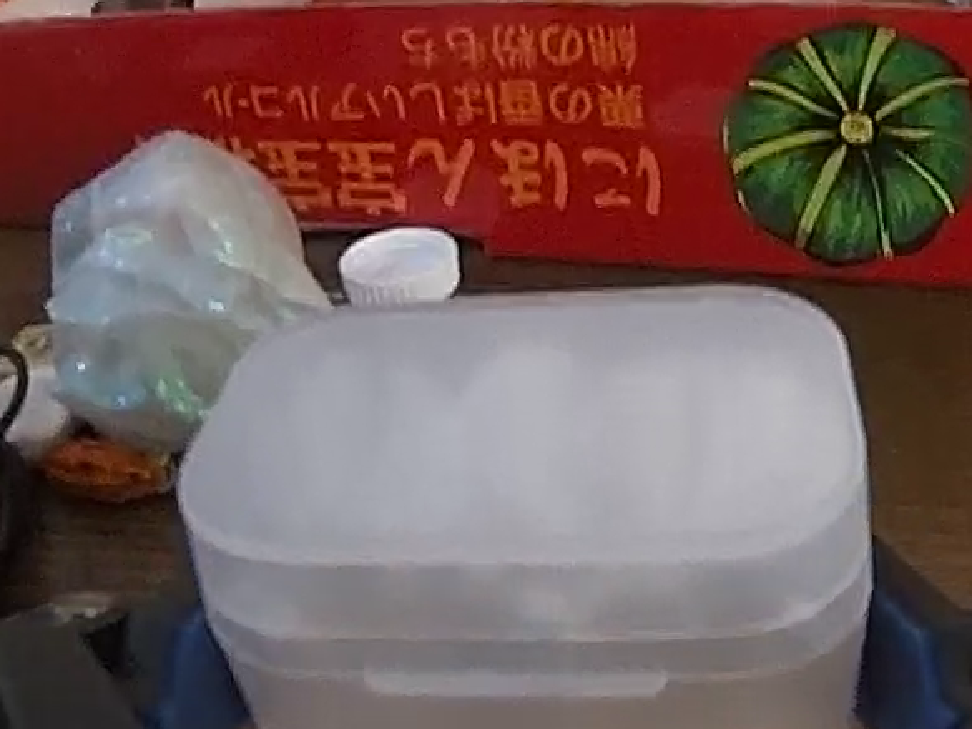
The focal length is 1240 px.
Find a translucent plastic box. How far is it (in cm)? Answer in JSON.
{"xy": [535, 570], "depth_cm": 9.3}
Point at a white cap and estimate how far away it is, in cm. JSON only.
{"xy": [397, 263], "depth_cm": 31.2}
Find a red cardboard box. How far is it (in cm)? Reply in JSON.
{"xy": [314, 15], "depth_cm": 30.1}
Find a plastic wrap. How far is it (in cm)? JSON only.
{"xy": [176, 254], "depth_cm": 23.2}
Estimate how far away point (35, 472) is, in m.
0.247
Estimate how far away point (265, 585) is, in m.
0.096
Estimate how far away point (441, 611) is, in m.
0.095
